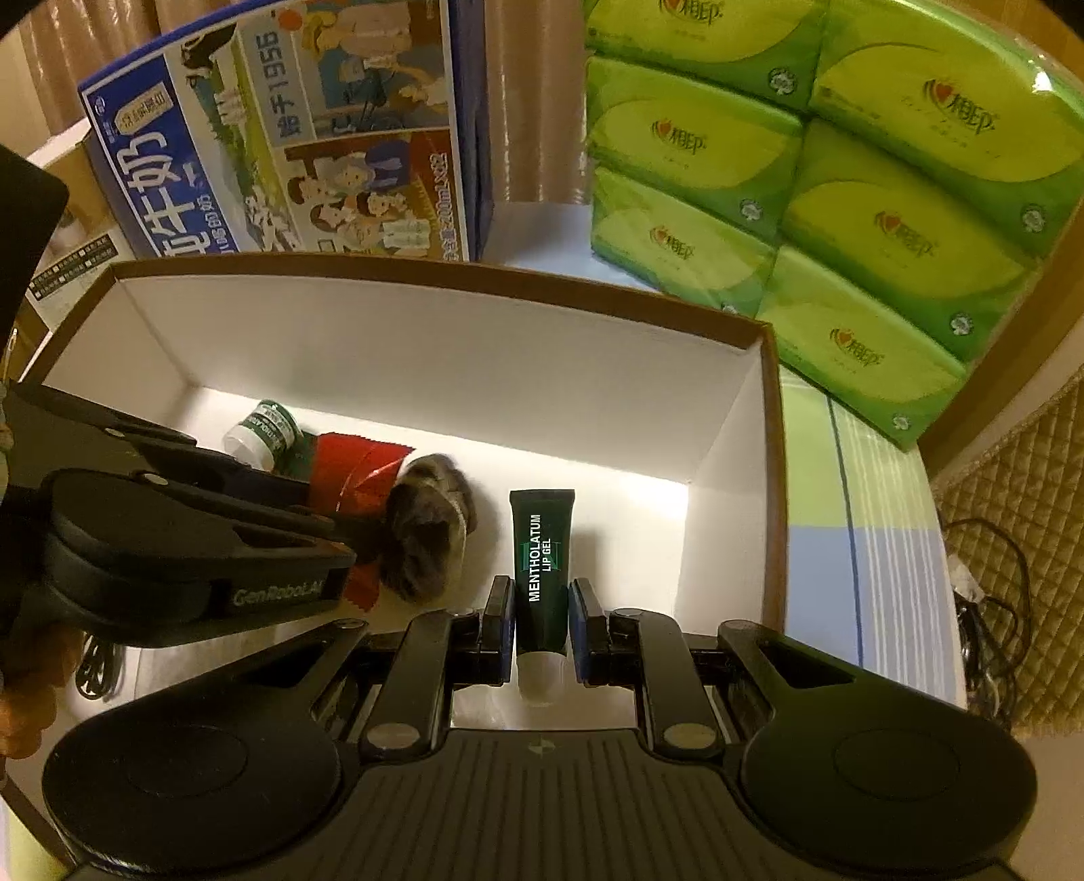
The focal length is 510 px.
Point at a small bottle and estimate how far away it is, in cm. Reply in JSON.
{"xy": [261, 438], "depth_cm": 23.2}
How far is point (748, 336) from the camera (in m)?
0.16
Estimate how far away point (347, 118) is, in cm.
22.6
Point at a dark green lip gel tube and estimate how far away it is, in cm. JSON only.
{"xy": [540, 512], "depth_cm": 14.8}
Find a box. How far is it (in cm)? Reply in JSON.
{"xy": [720, 151], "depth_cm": 21.6}
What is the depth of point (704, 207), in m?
0.25
